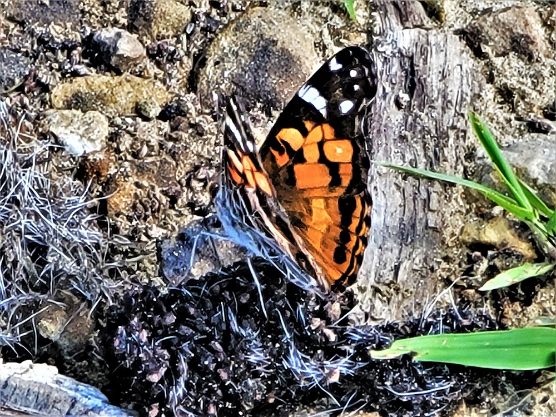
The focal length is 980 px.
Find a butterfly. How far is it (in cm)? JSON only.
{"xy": [304, 177], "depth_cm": 14.8}
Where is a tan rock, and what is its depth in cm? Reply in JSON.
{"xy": [108, 94], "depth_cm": 15.2}
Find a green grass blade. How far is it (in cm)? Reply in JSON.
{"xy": [470, 184], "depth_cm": 14.7}
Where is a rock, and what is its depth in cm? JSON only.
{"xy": [259, 58], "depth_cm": 15.4}
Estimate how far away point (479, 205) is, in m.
0.151
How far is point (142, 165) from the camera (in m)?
0.151
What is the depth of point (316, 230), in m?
0.147
